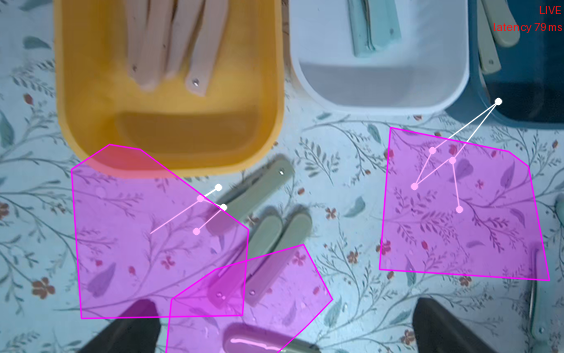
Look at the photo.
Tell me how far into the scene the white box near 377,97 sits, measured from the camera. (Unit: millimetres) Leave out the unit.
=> 286
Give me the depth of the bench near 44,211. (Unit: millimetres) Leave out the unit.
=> 267
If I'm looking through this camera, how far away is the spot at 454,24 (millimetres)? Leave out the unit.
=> 254
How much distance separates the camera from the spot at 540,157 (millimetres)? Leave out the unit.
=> 310
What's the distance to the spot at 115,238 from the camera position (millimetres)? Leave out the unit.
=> 274
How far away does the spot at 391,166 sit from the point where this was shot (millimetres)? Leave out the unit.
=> 294
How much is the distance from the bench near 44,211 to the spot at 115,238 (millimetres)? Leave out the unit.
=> 66
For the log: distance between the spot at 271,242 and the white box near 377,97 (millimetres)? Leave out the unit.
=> 179
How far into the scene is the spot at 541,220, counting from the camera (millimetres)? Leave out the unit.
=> 314
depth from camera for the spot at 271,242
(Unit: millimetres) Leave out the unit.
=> 280
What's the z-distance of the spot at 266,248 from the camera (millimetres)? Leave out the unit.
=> 280
